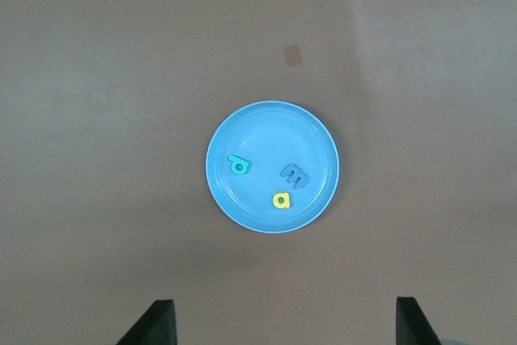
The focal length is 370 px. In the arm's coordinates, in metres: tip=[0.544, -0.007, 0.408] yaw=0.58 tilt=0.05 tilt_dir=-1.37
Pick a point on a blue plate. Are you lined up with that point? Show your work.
Blue plate: pixel (272, 164)
Where the gripper would land: (309, 168)
Offset right in the image: about -0.056 m
Offset up in the image: about 0.008 m
Image right, in the arm's axes = (cos(yaw), sin(yaw)) = (cos(0.58), sin(0.58)) = (0.836, 0.548)
Image up, in the arm's axes = (-sin(yaw), cos(yaw)) = (-0.548, 0.836)
Move = offset right * image right + offset up * image up = -0.056 * (0.836, 0.548) + 0.008 * (-0.548, 0.836) = (-0.051, -0.024) m
Target = tip + move = (0.544, -0.007) + (-0.051, -0.024) = (0.493, -0.031) m
Length of the move = sqrt((-0.051)^2 + (-0.024)^2) = 0.056 m
Lined up (within 0.02 m)? 0.056 >= 0.02, so no
